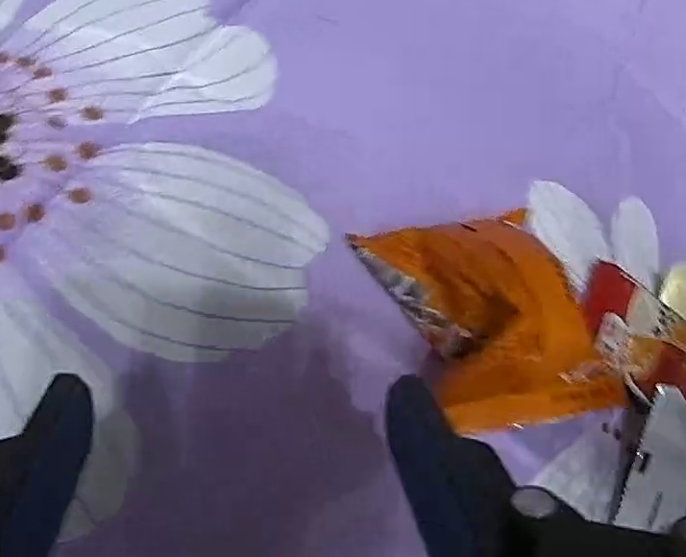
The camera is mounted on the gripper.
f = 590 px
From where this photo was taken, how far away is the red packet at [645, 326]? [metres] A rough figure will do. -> 0.27 meters
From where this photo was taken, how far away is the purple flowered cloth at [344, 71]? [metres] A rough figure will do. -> 0.26 meters
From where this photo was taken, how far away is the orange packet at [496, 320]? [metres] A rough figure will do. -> 0.18 meters
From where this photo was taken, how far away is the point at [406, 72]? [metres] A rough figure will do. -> 0.29 meters
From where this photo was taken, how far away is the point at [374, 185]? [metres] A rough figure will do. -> 0.24 meters
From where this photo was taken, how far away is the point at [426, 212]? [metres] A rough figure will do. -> 0.25 meters
